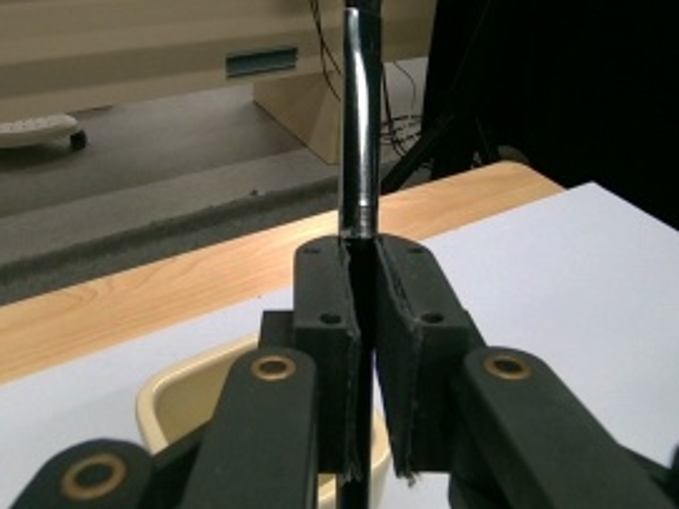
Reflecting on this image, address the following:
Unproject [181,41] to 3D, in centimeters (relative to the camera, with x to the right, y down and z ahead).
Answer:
(-39.0, -52.5, 130.4)

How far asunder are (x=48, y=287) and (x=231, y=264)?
0.994m

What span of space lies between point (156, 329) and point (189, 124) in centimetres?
169.5

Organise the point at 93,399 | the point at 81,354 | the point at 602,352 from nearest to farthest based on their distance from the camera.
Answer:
1. the point at 93,399
2. the point at 81,354
3. the point at 602,352

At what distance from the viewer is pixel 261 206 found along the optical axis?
5.187ft

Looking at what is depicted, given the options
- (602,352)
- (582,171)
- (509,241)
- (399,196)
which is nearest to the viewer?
(602,352)

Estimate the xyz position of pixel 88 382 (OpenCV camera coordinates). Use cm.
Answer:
(-15.8, 8.1, 33.1)

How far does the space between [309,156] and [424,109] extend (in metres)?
0.472

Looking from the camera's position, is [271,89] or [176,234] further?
[271,89]

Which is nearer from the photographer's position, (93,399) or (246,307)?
(93,399)

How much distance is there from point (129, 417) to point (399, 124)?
1866 mm

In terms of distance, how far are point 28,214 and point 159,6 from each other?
2.245 ft

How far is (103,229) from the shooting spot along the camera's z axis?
1430mm

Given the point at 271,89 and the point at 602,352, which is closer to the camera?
the point at 602,352

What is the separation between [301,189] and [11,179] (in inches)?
34.90

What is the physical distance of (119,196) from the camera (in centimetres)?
155.3

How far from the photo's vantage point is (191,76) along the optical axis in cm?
137.1

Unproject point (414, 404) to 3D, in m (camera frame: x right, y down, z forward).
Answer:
(0.011, 0.022, 0.079)

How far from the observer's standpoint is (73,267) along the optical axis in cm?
130.5

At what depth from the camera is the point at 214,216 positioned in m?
1.523

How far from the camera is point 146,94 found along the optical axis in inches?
52.54

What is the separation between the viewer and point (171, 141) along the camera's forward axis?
6.030 feet

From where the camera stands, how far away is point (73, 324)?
1.277ft
